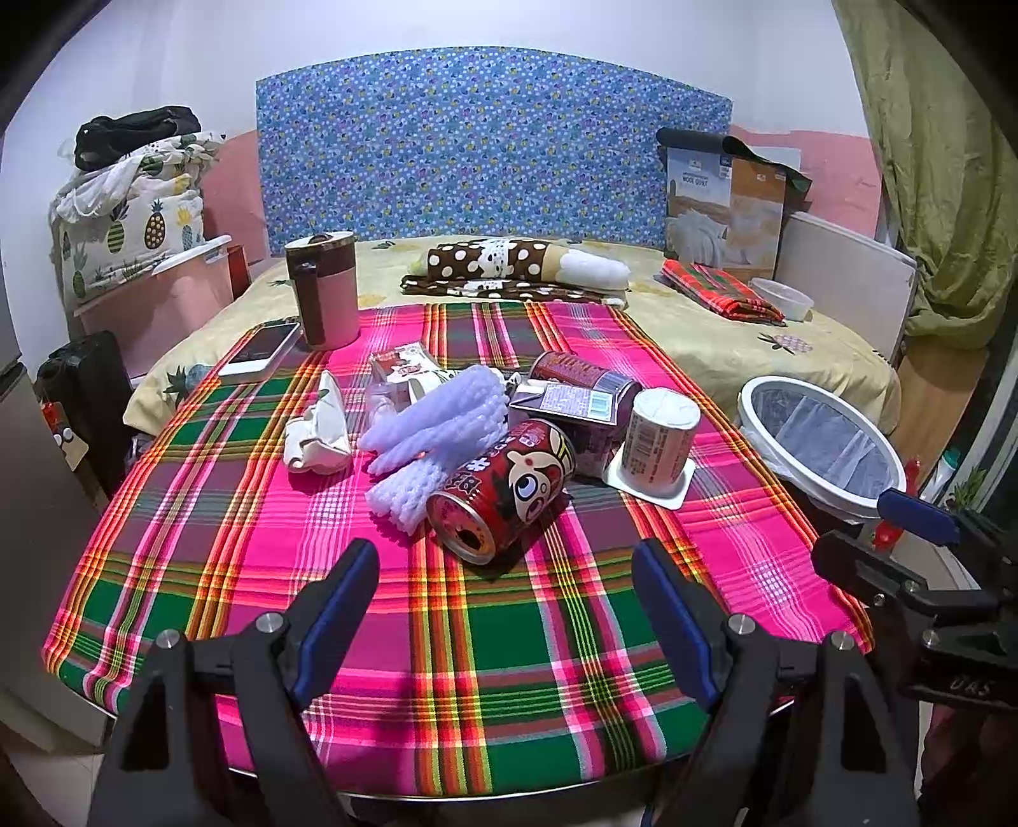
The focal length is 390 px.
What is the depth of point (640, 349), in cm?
45.6
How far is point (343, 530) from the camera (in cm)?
22.7
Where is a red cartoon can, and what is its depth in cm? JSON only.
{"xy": [503, 491], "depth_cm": 19.7}
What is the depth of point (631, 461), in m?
0.255
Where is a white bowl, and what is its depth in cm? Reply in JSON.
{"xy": [779, 296], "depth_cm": 94.8}
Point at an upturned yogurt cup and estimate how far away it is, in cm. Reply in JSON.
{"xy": [659, 438], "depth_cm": 23.1}
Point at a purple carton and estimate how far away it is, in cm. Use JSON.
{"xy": [567, 404], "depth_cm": 25.3}
